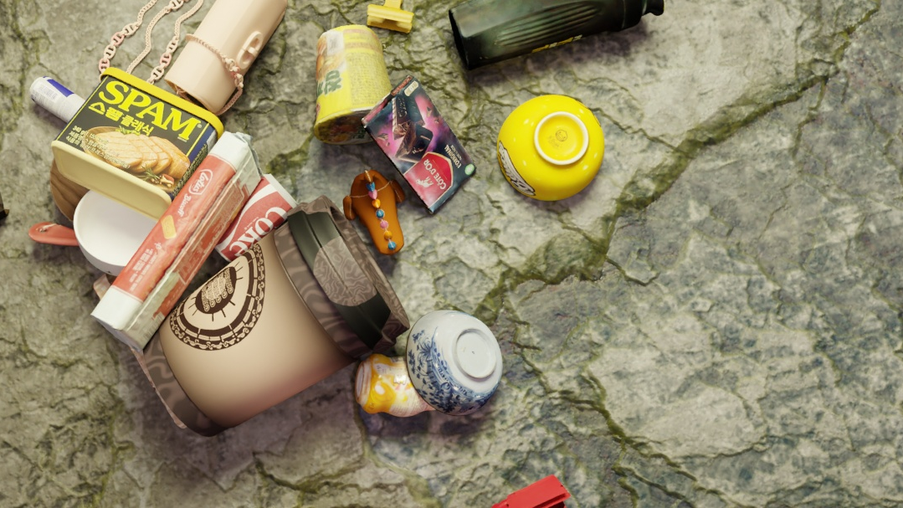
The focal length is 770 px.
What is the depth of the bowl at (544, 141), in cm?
83.6
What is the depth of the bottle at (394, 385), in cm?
81.5
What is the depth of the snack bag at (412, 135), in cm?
81.4
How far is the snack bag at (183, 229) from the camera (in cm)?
75.1
